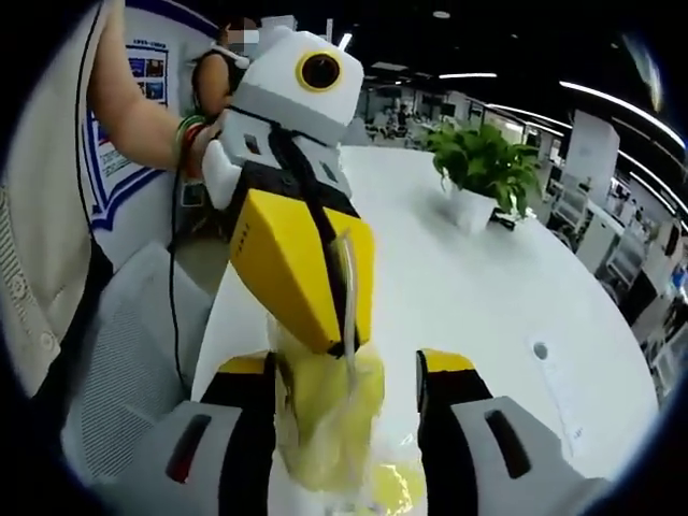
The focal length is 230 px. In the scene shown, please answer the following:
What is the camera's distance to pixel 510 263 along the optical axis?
503 millimetres

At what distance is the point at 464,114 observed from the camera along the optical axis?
4311 millimetres

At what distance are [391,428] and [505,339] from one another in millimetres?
266

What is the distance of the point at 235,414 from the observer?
5.3cm

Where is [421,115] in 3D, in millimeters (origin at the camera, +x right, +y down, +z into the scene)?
(1975, -3579, 4820)

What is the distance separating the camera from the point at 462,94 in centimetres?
406.5

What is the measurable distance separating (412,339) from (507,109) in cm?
626.5

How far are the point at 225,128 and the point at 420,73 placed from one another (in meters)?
6.472

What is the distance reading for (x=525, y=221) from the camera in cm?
74.2

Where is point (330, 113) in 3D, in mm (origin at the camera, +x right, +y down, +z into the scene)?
(-9, -88, 122)

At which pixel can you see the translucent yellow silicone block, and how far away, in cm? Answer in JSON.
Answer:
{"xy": [328, 425], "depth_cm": 5.8}

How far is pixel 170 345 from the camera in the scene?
244 mm

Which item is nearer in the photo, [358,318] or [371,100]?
[358,318]

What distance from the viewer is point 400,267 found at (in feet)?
1.578

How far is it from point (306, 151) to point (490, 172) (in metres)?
0.552

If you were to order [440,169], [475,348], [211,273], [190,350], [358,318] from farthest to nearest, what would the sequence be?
[211,273]
[440,169]
[475,348]
[190,350]
[358,318]

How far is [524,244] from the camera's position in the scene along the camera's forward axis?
0.592 meters

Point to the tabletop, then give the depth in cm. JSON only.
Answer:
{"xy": [474, 290], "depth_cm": 42.6}

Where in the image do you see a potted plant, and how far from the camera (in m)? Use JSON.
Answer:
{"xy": [484, 161], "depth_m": 0.465}

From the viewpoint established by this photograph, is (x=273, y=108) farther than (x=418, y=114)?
No
